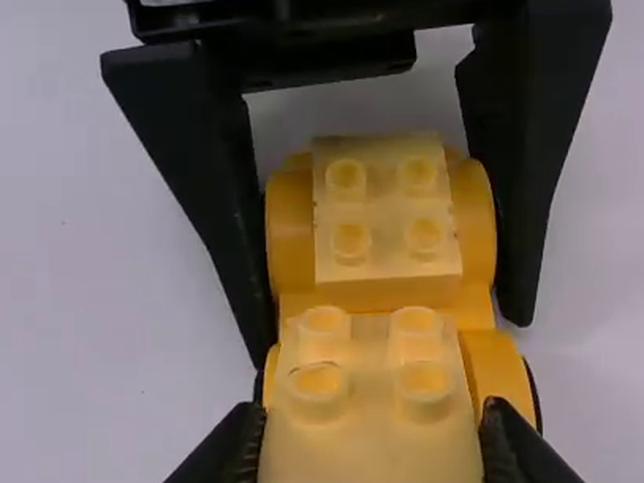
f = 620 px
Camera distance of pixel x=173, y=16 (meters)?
0.120 m, roughly.

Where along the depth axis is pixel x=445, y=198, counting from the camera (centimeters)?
Approximately 13.9 cm.

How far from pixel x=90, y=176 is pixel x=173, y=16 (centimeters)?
roughly 9.1 cm

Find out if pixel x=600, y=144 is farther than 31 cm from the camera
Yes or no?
no

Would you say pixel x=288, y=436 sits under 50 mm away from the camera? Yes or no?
no

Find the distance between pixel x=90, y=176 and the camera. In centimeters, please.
It's roughly 19.8 cm from the lens.

